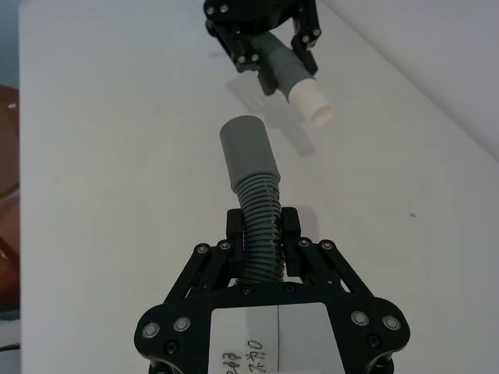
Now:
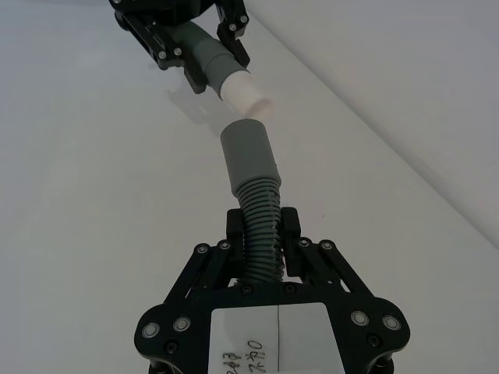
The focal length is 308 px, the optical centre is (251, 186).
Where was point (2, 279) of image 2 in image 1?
[135, 221]
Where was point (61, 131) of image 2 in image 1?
[168, 104]
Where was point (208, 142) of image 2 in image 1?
[296, 119]
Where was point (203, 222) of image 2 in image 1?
[297, 187]
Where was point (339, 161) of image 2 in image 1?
[421, 141]
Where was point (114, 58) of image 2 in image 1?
[206, 42]
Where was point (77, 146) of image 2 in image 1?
[182, 117]
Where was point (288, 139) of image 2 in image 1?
[370, 119]
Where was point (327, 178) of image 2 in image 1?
[410, 156]
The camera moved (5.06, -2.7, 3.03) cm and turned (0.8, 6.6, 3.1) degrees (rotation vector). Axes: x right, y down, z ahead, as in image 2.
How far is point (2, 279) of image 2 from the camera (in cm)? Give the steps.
In image 1: (135, 221)
Lens distortion: small
Without the rotation = (135, 221) rotated by (-0.8, -6.6, -3.1) degrees = (95, 235)
Disparity in x = 95 - 2 = 93 px
Pixels from centre = 95 - 251 = -156 px
Depth = (focal length * move right - pixels from centre * move ahead) / disparity = (308 * 5.06 - (-156) * 3.03) / 93 = (1558.48 - (-472.68)) / 93 = 2031.16 / 93 = 21.8 cm
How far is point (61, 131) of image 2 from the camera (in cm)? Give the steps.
In image 1: (168, 104)
Lens distortion: small
Without the rotation = (168, 104) rotated by (-0.8, -6.6, -3.1) degrees = (124, 111)
Disparity in x = 124 - 61 = 63 px
Pixels from centre = 124 - 251 = -127 px
Depth = (focal length * move right - pixels from centre * move ahead) / disparity = (308 * 5.06 - (-127) * 3.03) / 63 = (1558.48 - (-384.81)) / 63 = 1943.29 / 63 = 30.8 cm
